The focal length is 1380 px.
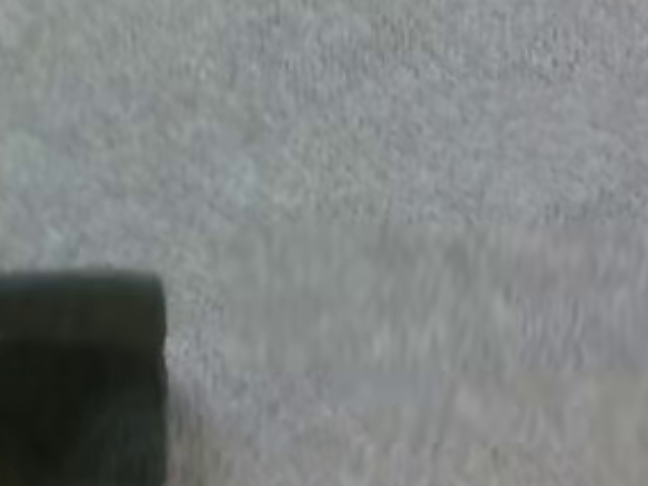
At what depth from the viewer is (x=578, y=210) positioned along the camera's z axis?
295 millimetres

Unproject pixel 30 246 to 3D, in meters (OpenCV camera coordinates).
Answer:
(-0.055, 0.001, 0.256)

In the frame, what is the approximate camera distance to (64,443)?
9.54 inches

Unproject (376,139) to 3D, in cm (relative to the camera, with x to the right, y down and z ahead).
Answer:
(1.1, -2.1, 28.6)

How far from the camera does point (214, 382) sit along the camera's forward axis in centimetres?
26.6

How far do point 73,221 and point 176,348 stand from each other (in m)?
0.03

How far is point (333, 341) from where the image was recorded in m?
0.28

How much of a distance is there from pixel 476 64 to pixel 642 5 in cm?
4.2

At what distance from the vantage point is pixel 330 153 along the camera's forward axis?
28.2 centimetres

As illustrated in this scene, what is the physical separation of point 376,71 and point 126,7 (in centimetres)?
5.4

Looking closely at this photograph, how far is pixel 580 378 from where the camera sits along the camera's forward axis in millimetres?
286

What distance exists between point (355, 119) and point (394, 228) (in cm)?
2.4

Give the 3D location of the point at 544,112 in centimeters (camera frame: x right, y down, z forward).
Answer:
(4.7, -2.8, 29.8)

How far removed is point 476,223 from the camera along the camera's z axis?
0.948 feet

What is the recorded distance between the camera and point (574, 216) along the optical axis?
29.4 cm

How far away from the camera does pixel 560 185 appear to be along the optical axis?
0.29 meters

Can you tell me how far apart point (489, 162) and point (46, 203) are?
3.71 inches

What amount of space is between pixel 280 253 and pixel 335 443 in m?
0.04
